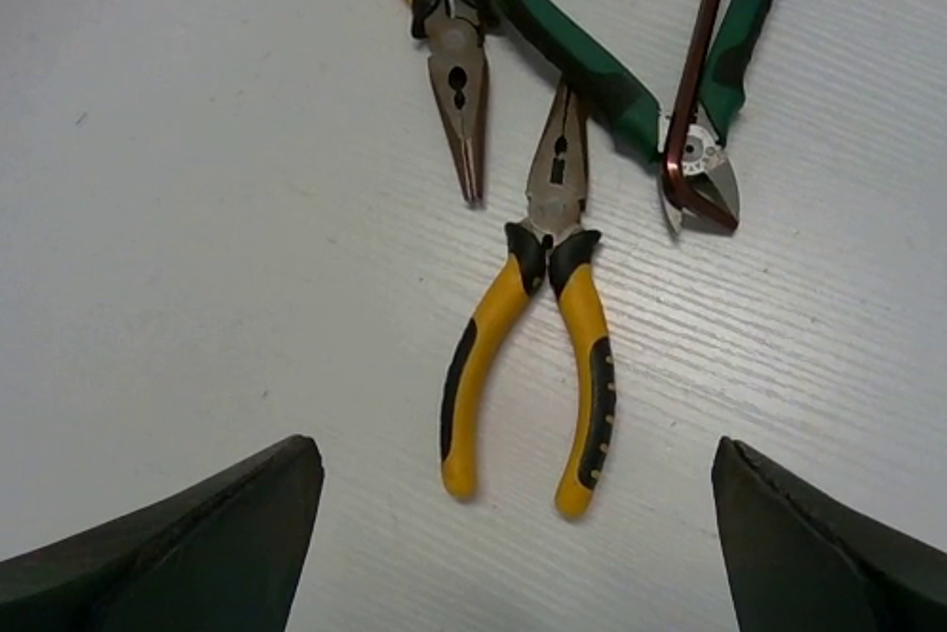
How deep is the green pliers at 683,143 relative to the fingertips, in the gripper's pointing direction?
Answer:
About 14 centimetres
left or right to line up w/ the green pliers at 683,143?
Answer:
Right
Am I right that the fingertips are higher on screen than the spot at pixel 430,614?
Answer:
Yes
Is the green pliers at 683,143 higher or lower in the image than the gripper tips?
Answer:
Higher
